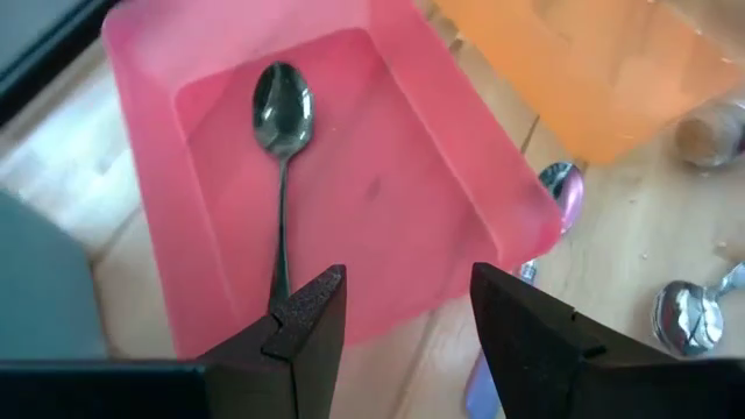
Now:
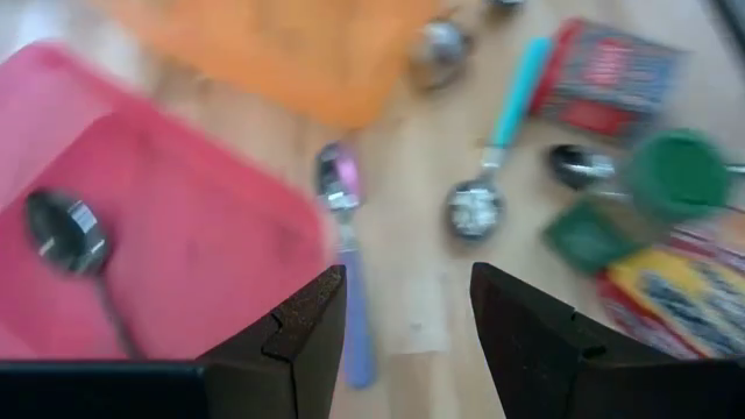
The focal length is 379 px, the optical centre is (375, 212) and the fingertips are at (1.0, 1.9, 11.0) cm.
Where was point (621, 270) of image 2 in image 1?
out of view
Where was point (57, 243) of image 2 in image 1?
[276, 115]
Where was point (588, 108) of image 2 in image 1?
out of view
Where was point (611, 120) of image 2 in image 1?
out of view
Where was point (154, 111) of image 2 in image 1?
[429, 31]
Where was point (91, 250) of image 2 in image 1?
[299, 136]
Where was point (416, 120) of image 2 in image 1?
[656, 189]
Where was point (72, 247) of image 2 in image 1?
[283, 125]
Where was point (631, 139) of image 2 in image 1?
out of view
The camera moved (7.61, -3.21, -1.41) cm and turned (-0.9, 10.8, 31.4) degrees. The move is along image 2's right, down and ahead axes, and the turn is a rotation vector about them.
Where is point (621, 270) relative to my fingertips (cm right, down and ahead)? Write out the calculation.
In image 1: out of view, so can't triangulate
Depth ≈ 22.8 cm
Right of the camera ≈ 15.0 cm
Down from the camera ≈ 3.5 cm
From the fingertips = (right, down, depth) − fingertips = (15.0, 3.5, 22.8) − (1.0, 1.9, 11.0) = (14.0, 1.6, 11.8) cm
Is that point where the fingertips would close? no
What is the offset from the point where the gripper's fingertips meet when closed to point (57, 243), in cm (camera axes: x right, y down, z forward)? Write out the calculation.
In image 1: (276, 115)
Lens distortion: small
With the camera's turn undone = (276, 115) rotated by (0.9, -10.8, -31.4) degrees = (156, 192)
Shift in x = 156 − 57 = 99 px
Pixels from centre = 156 − 375 = -219 px
Depth = (focal length × move right − pixels from centre × move ahead) / shift = (379 × 7.61 − (-219) × (-1.41)) / 99 = (2884.19 − 308.79) / 99 = 2575.4 / 99 = 26.0 cm
Right of the camera ≈ -22.2 cm
Down from the camera ≈ 2.2 cm
From the fingertips = (right, down, depth) − fingertips = (-22.2, 2.2, 26.0) − (1.0, 1.9, 11.0) = (-23.2, 0.3, 15.0) cm
Is that point where the fingertips would close? no
